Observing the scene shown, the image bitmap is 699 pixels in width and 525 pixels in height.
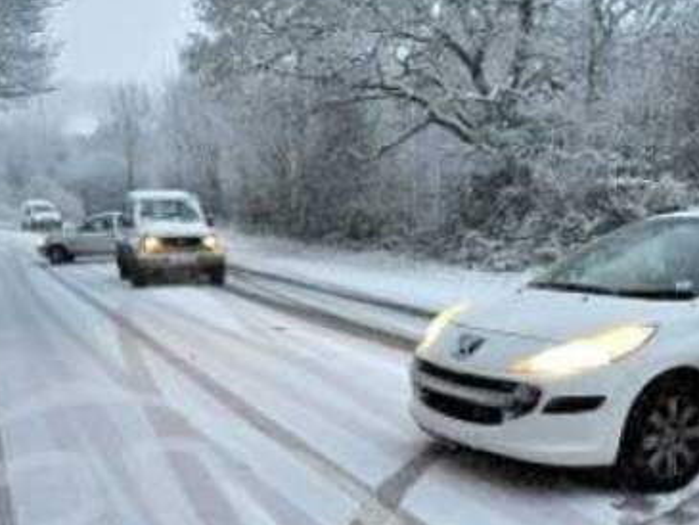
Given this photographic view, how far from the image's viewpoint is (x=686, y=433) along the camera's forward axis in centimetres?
511

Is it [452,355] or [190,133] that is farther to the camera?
[190,133]

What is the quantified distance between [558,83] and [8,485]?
18248 millimetres

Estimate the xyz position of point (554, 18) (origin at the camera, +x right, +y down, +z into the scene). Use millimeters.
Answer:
(5008, -5932, 22572)

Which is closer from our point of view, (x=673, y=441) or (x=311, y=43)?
(x=673, y=441)

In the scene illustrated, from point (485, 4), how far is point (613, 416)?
58.6 ft

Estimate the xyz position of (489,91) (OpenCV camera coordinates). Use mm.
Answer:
(3346, -4069, 22034)

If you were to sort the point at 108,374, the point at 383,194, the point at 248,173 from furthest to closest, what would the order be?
the point at 248,173 > the point at 383,194 > the point at 108,374

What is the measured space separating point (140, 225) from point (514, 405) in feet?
48.9

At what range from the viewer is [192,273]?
61.1ft

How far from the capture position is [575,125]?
19.9 metres

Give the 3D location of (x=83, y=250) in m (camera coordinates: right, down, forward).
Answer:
(-7.71, -0.34, 26.96)

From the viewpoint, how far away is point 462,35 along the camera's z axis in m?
22.3

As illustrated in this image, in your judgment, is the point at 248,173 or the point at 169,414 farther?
the point at 248,173

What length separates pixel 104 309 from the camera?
14.3 m

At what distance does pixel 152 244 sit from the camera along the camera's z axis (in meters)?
18.2

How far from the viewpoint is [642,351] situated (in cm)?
491

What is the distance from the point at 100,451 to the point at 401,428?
6.86 feet

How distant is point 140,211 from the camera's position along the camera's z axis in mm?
19510

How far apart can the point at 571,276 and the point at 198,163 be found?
47.5m

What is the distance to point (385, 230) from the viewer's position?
27.1 metres

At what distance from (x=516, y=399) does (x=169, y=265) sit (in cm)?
1407

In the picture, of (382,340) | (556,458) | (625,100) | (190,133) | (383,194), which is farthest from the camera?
(190,133)
